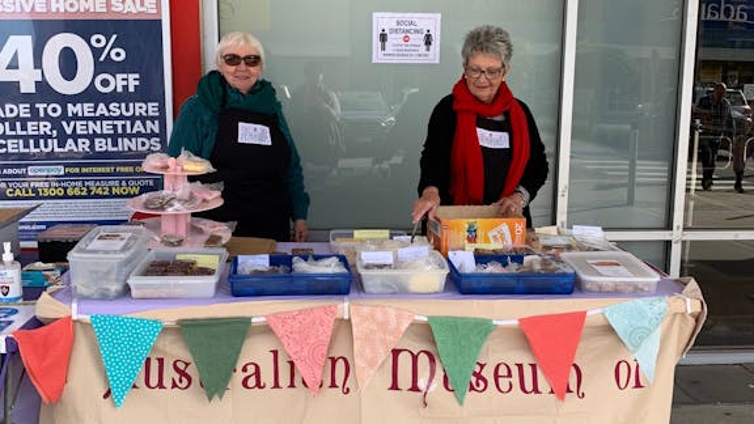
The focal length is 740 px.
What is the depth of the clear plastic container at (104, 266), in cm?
221.9
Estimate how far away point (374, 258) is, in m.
2.381
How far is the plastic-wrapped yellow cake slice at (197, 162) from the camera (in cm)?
261.3
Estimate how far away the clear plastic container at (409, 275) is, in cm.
229.3
